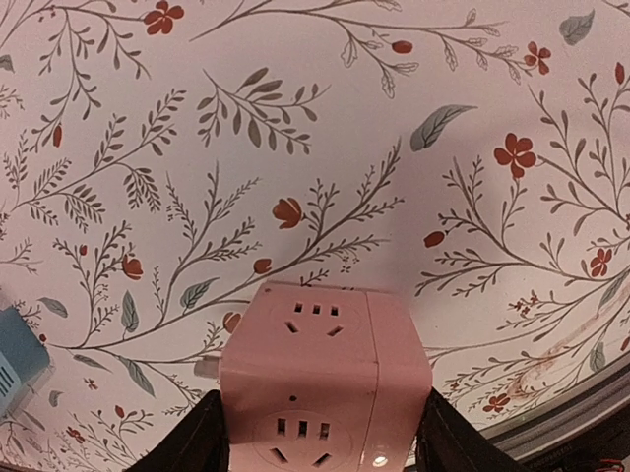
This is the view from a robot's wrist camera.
The pink plug near (325, 374) sits 3.3 inches from the camera.
The distance of pixel (559, 108) from the pink plug near (325, 374) is about 5.6 inches.
Between pixel (313, 40) and pixel (287, 169), the distance is 2.1 inches.
